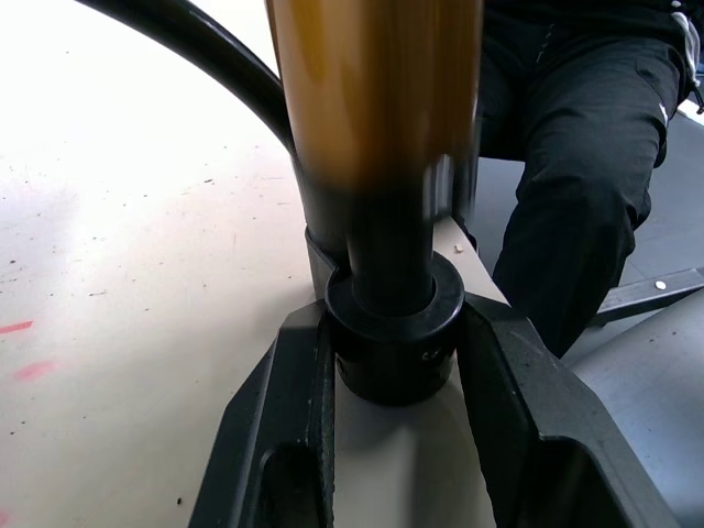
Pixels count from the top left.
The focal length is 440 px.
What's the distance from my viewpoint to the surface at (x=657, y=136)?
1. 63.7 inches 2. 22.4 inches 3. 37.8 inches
2
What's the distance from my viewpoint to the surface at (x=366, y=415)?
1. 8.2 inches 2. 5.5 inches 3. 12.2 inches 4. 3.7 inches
4
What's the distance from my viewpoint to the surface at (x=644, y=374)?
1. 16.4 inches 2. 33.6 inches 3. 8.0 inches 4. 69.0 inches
3
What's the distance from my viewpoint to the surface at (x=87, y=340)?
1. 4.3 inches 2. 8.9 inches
1
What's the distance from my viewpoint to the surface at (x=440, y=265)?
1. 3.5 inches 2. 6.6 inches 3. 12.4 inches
1
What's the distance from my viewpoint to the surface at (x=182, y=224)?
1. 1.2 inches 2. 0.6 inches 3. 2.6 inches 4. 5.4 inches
4
